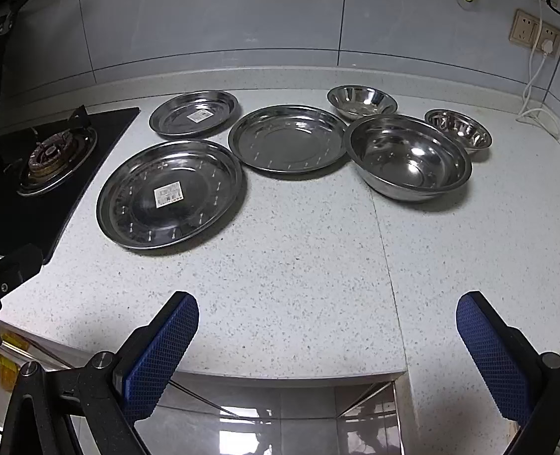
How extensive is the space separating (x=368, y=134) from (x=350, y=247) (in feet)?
0.600

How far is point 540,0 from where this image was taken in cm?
32.5

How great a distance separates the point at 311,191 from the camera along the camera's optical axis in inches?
15.09

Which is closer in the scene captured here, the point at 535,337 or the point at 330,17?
the point at 535,337

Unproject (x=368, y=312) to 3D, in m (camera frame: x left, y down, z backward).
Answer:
(-0.082, 0.082, -0.275)

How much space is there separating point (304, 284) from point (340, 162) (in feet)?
0.663

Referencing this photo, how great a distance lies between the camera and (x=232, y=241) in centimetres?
33.8

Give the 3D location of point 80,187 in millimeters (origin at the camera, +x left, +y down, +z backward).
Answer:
(320, -56, -407)

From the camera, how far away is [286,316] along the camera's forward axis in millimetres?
278

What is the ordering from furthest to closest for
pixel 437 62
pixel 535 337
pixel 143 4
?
pixel 437 62 → pixel 143 4 → pixel 535 337

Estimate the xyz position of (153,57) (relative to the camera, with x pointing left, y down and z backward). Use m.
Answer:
(0.287, -0.354, -0.547)

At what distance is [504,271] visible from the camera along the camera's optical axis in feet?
0.941

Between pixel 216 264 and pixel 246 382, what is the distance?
0.413 feet

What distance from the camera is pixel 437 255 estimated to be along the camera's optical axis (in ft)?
1.018

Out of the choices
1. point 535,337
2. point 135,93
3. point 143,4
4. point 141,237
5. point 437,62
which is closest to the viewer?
point 535,337

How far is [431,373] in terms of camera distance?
0.228 metres

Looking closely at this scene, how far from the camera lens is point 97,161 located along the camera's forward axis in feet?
1.461

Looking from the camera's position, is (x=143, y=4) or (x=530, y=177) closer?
(x=530, y=177)

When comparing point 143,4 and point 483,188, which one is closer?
point 483,188

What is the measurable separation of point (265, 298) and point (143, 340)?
0.213m

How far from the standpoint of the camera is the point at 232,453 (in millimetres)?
774

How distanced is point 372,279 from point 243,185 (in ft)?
0.666

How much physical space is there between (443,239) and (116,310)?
0.376 metres
